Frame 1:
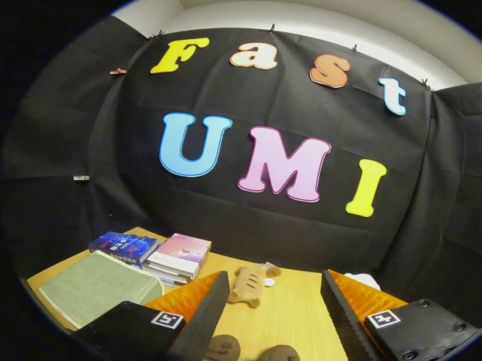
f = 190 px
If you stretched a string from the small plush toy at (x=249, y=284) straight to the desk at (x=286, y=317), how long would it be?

16.4 cm

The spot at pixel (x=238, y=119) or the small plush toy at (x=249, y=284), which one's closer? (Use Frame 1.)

The small plush toy at (x=249, y=284)

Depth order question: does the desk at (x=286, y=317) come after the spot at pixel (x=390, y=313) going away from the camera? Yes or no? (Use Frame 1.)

Yes

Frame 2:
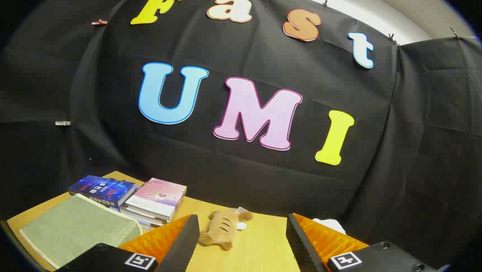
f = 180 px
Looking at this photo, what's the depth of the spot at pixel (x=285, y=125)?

83.4 cm

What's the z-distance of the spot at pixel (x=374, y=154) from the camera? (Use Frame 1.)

75.8 cm

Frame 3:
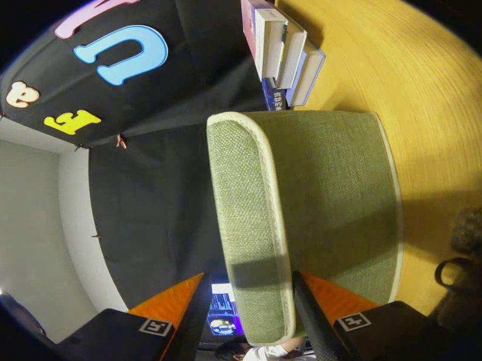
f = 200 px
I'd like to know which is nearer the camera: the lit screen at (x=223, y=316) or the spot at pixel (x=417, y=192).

The spot at pixel (x=417, y=192)

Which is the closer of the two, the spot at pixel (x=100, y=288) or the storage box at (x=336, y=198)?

The storage box at (x=336, y=198)

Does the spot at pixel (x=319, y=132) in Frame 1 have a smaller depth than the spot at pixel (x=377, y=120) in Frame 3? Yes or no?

No

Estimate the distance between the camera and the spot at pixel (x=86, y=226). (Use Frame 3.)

121.7 cm

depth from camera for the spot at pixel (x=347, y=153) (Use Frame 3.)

16.4 cm

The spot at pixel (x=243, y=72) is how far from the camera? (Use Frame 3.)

77.7 cm

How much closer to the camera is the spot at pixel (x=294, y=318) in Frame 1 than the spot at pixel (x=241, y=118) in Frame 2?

41.8 cm

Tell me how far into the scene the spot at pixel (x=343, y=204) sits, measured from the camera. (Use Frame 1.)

79.0 cm

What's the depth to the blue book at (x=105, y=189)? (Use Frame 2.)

53.8 cm

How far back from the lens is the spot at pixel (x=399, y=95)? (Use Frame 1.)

70.5 cm

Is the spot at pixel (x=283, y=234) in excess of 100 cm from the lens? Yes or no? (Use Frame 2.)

No

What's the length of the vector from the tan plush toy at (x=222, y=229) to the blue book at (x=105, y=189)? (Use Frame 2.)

48.1 cm

